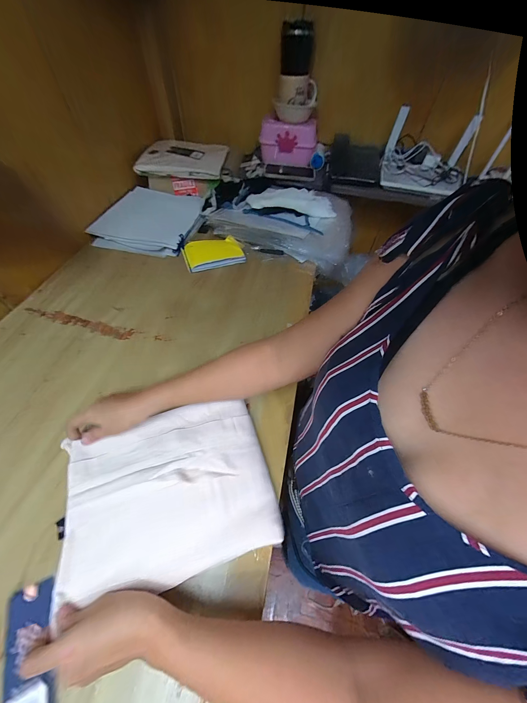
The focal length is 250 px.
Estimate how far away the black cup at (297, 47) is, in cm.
65.8
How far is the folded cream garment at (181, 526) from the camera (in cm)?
32.7
